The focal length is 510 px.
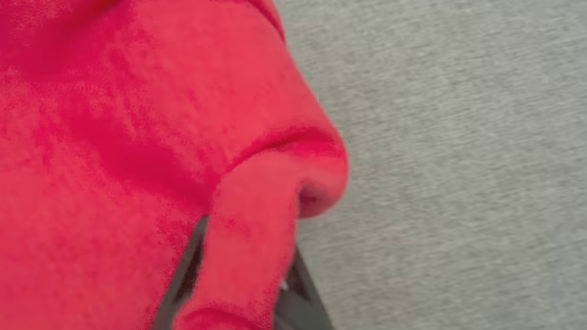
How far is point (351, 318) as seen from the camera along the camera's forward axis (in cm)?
13.9

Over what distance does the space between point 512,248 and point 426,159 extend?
0.112 feet

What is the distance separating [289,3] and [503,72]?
0.07m

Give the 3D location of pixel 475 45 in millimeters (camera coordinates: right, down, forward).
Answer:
(60, -40, 181)

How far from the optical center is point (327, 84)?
0.562 ft

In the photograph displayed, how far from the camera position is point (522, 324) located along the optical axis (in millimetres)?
141

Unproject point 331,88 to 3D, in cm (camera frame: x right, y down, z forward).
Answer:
(1.2, -2.5, 17.1)

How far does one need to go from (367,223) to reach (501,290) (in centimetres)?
3.9

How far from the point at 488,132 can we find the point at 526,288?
0.05 metres

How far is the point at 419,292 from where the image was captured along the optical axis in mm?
143

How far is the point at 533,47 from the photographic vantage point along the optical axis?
0.18 m

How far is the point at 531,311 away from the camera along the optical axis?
14.3 cm

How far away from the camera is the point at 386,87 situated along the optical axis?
0.564 ft

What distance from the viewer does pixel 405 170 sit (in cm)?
15.9

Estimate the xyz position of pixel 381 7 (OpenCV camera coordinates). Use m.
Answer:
(0.030, -0.055, 0.187)

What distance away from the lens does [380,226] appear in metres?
0.15
